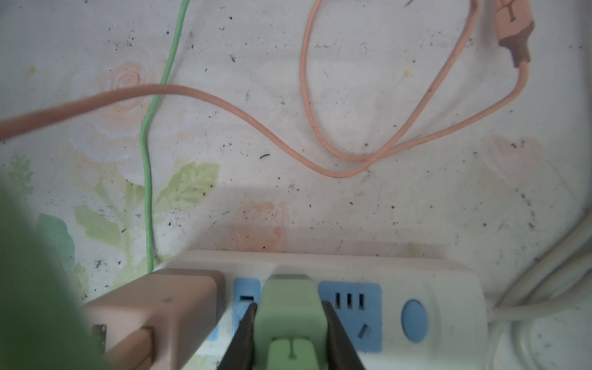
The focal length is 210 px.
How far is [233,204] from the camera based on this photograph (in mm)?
151

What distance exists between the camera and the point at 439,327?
0.108 metres

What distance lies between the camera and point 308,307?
0.074m

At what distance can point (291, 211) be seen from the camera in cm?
14.7

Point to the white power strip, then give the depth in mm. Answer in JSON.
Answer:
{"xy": [449, 288], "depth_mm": 112}

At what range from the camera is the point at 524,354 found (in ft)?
0.423

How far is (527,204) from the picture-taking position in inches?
5.27

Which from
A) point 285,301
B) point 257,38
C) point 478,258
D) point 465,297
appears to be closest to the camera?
point 285,301

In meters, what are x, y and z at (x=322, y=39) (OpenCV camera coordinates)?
(0.023, -0.108, 0.152)

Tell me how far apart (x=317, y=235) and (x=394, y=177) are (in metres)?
0.065

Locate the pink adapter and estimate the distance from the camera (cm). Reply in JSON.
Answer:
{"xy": [166, 304], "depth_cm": 7.8}

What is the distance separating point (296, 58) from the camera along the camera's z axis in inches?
6.03

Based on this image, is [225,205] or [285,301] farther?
[225,205]

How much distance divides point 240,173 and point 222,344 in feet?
0.324

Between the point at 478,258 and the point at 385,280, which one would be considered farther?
the point at 478,258

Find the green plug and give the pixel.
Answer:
(288,288)

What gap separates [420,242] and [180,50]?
0.220 meters

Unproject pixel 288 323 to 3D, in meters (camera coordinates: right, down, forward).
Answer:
(0.000, 0.041, 0.071)

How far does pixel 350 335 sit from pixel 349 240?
53 millimetres

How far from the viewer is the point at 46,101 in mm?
170
